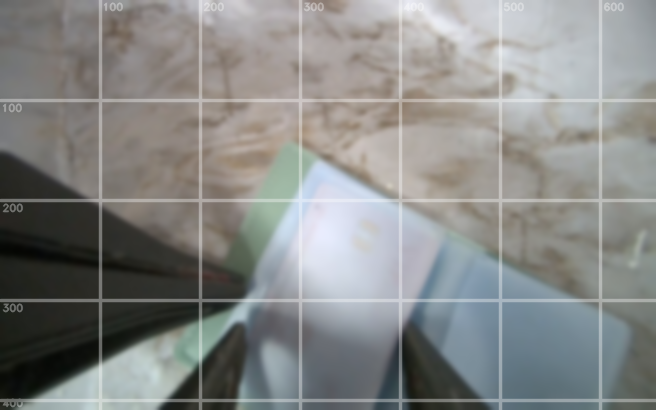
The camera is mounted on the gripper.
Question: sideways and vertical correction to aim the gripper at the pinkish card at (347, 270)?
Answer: 0.5 inches to the right; 0.8 inches up

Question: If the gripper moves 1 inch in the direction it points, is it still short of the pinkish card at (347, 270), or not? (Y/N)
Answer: N

